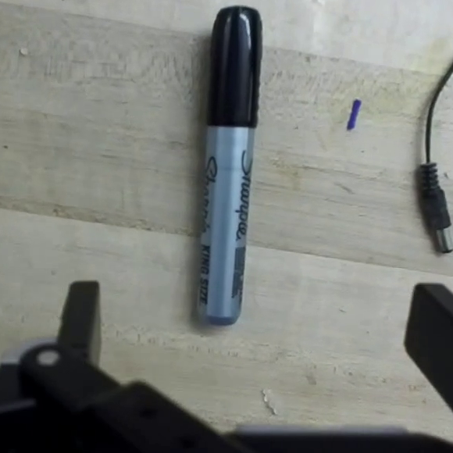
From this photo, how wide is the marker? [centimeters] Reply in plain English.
It measures about 2.0 centimetres.

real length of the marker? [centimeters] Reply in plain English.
About 13.8 centimetres.

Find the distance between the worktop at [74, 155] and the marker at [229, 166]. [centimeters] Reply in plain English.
Somewhere around 7.3 centimetres.

